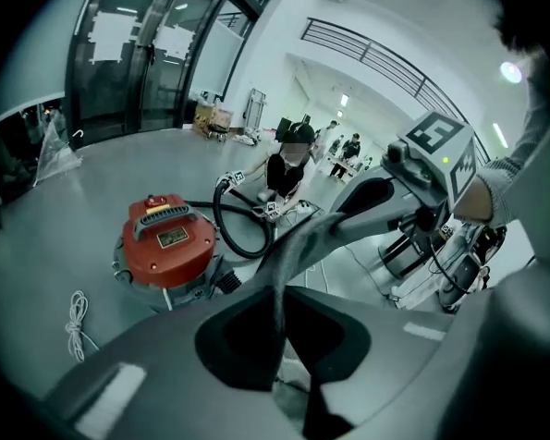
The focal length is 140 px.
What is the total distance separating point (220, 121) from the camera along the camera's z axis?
2113 mm

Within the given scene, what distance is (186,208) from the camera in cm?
28.7

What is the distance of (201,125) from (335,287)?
9.596 feet

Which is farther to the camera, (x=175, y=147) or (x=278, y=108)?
(x=278, y=108)

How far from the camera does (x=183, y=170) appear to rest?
1154 mm

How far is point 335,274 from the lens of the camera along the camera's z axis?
3.352 ft

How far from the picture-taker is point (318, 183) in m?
2.628

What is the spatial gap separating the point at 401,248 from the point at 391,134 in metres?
5.593

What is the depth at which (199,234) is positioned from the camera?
0.296 meters

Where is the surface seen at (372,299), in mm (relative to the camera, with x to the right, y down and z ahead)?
(834, 691, 962)

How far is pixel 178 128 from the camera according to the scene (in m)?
1.899

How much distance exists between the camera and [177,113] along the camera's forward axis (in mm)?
1703

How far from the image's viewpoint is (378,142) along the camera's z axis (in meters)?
6.211

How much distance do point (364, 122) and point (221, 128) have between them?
21.060ft

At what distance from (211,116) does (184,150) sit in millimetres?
947

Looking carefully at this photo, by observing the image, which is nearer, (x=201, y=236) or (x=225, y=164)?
(x=201, y=236)

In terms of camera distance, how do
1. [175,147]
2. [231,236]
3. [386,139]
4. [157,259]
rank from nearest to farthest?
1. [157,259]
2. [231,236]
3. [175,147]
4. [386,139]

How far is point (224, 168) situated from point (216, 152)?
49.1 centimetres

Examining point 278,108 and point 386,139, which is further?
point 386,139

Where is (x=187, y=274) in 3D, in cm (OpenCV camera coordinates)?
(-18.2, 11.3, 25.2)

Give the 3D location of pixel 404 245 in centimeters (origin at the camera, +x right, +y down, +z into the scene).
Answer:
(170.4, 33.8, 143.4)

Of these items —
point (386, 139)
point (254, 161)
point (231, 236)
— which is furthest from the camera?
point (386, 139)

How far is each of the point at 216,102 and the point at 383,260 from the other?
3586mm
